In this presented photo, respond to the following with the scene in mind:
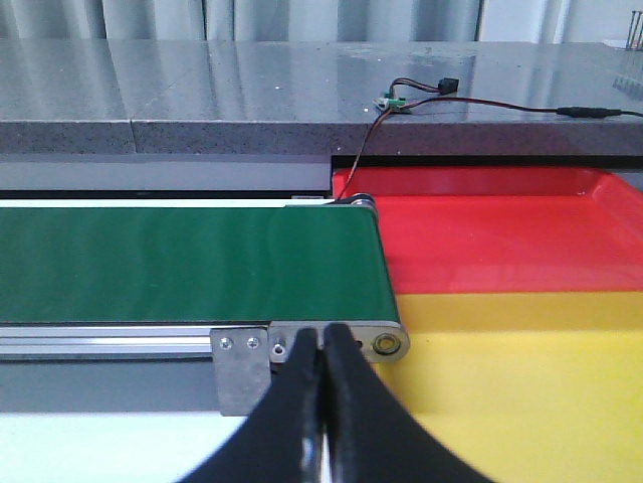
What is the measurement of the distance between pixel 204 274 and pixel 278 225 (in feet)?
0.266

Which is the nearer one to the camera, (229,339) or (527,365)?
(229,339)

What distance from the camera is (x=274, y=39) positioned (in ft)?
3.792

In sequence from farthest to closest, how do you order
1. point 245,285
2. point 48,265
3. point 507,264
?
point 507,264, point 48,265, point 245,285

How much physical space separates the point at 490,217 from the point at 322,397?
49.9cm

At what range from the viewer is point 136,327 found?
283 mm

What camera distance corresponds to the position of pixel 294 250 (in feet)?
1.171

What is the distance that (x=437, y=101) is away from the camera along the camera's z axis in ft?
2.017

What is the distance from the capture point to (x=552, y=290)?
14.64 inches

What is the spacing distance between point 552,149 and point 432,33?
701 mm

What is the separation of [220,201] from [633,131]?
1.533ft

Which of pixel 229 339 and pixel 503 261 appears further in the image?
pixel 503 261

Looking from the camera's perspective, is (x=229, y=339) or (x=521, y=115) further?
(x=521, y=115)

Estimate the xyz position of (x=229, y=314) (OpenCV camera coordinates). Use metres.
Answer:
(-0.052, 0.050, 0.291)

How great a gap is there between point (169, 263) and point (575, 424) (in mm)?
278

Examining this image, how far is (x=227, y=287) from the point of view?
31.6 centimetres

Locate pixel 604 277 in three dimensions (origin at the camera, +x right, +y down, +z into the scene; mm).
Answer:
(256, 42, 447)

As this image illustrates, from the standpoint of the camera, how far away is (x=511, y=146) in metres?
0.553

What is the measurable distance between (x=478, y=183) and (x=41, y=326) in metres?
0.471

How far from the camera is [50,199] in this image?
0.597 meters

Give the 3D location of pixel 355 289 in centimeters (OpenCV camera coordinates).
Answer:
(2.3, 3.8, 31.5)

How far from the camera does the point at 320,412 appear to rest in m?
0.084

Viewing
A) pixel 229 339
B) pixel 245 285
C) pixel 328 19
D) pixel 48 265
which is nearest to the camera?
pixel 229 339
